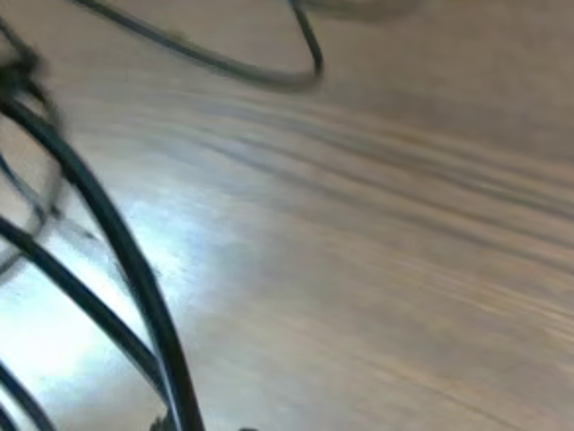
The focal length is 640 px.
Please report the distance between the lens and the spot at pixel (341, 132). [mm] Roughly 282 mm.
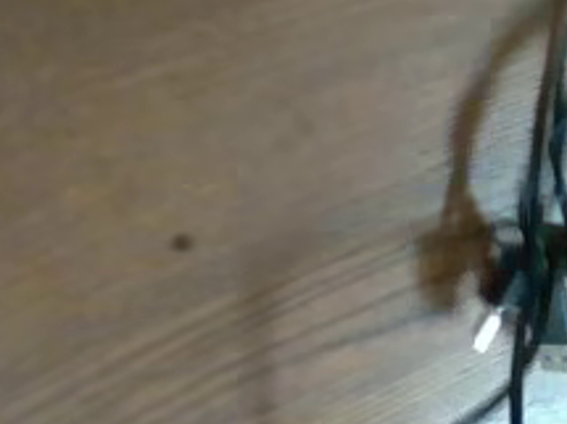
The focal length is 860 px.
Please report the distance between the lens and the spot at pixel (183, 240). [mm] Roughly 251 mm.
